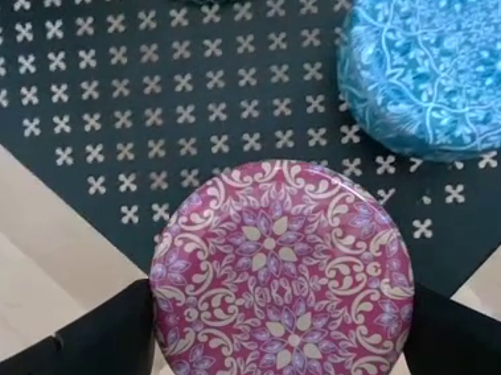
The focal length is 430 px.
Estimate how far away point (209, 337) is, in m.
0.099
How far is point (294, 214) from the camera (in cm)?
9.9
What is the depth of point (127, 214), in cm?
15.5
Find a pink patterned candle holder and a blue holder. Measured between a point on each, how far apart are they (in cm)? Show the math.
Pink patterned candle holder: at (280, 310), depth ~ 9.8 cm
Blue holder: at (469, 60), depth ~ 10.7 cm
Gap in the image plane ~ 7.8 cm
Depth gap = 10.7 - 9.8 = 0.9 cm
Distance = sqrt(gap in the image plane**2 + depth gap**2) = sqrt(7.8**2 + 0.9**2) = 7.9 cm
